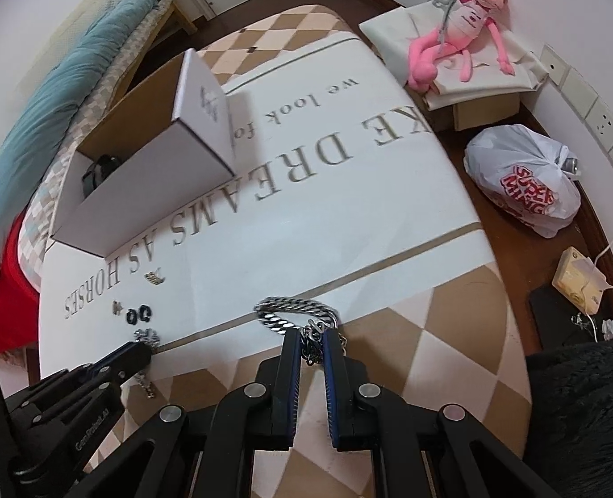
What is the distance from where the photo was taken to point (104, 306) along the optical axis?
0.21m

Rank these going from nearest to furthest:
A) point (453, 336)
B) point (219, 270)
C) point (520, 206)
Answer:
point (453, 336) → point (219, 270) → point (520, 206)

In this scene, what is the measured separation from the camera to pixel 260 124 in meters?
0.21

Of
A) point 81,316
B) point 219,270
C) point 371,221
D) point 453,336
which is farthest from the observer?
point 81,316

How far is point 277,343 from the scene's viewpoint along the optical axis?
152mm

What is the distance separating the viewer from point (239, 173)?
0.20 m

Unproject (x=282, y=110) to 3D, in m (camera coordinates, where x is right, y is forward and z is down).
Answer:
(-0.020, 0.211, -0.116)

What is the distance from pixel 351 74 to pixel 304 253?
165 mm

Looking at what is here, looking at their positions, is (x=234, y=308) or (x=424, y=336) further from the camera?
(x=234, y=308)

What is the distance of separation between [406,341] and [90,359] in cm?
29.5

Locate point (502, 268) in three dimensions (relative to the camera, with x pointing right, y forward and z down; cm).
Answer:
(43.8, 50.3, 3.7)

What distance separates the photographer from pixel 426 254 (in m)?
0.14

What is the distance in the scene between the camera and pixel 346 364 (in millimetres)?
89

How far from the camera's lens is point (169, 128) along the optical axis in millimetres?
140

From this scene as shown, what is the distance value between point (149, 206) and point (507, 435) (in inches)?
11.48

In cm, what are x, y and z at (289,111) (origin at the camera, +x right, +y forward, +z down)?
(-1.4, 20.8, -11.4)

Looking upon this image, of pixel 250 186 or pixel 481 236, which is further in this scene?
pixel 250 186

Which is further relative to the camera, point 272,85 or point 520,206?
point 520,206

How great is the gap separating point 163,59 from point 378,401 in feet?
7.61

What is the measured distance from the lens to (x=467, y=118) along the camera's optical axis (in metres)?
0.51

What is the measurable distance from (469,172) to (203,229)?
0.60m

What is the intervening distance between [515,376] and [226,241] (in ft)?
0.66

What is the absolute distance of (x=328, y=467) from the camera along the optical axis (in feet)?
0.39
